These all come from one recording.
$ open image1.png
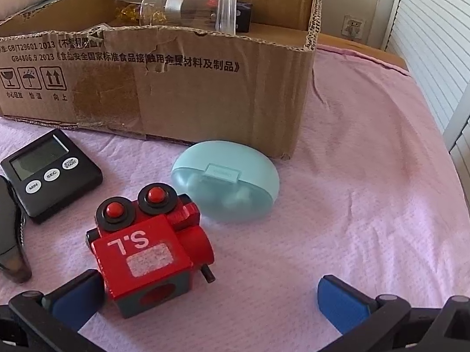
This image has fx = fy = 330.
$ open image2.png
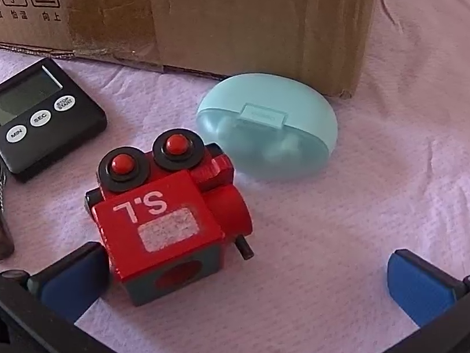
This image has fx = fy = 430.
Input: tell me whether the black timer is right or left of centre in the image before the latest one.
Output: left
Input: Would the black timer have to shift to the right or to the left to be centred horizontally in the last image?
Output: right
